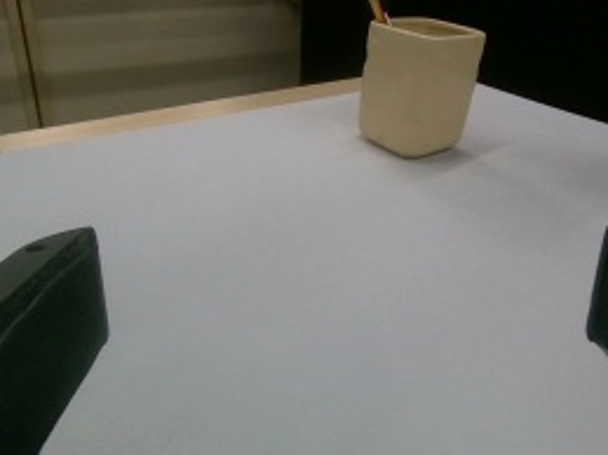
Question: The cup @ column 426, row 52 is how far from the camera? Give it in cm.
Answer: 41.5 centimeters.

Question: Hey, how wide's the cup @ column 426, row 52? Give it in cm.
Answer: 9.9 centimeters.

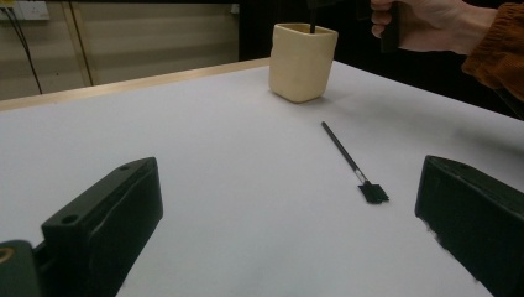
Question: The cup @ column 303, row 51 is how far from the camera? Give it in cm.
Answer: 39.4 centimeters.

